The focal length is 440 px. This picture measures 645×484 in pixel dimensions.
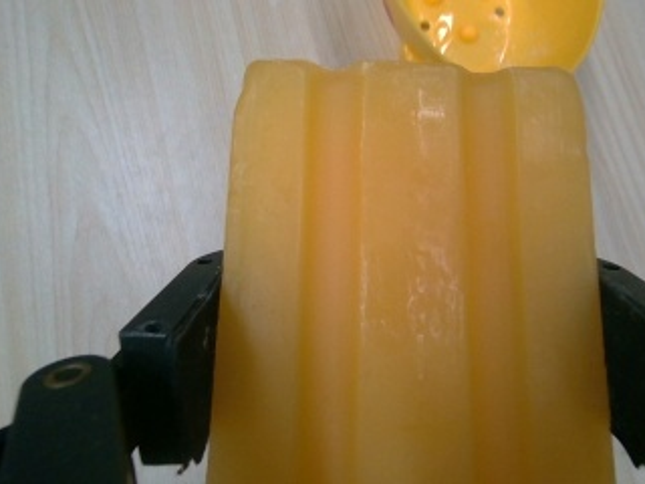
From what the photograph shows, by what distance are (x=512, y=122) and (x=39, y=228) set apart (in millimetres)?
188

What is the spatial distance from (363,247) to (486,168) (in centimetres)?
2.8

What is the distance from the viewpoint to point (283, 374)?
3.02 inches

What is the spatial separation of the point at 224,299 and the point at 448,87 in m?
0.058

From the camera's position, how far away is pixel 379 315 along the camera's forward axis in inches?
2.96

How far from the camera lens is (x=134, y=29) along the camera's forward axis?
0.206 m

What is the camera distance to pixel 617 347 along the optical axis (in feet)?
0.233

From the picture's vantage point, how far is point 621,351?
0.230 ft

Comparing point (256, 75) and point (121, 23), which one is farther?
point (121, 23)

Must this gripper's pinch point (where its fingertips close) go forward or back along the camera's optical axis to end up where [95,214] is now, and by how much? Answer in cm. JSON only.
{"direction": "forward", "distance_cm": 7.8}

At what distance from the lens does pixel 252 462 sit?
0.075 m

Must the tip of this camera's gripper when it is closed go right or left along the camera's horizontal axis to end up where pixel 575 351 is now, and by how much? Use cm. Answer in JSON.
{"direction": "right", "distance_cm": 2.7}

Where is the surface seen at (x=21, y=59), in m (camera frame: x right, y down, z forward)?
(-0.133, -0.081, 0.204)

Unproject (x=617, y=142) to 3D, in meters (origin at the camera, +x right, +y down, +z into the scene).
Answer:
(0.133, -0.045, 0.187)

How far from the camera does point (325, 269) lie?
79mm

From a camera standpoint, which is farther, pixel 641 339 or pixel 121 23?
pixel 121 23

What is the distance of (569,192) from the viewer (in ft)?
0.256

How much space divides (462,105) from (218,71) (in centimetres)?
14.8

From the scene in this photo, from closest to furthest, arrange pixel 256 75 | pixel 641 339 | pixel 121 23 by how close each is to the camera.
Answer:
pixel 641 339 → pixel 256 75 → pixel 121 23

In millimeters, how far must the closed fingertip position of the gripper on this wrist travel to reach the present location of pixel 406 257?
35

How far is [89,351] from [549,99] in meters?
0.181

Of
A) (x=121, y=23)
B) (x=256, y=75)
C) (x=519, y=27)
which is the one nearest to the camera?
(x=256, y=75)

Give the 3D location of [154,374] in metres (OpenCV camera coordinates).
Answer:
(-0.025, 0.019, 0.066)

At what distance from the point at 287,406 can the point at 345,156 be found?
0.150 feet

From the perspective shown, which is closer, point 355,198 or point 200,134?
point 355,198

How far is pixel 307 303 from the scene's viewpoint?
0.079 m

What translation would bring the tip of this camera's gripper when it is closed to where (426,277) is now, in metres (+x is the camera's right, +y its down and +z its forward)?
(0.001, 0.000, -0.035)
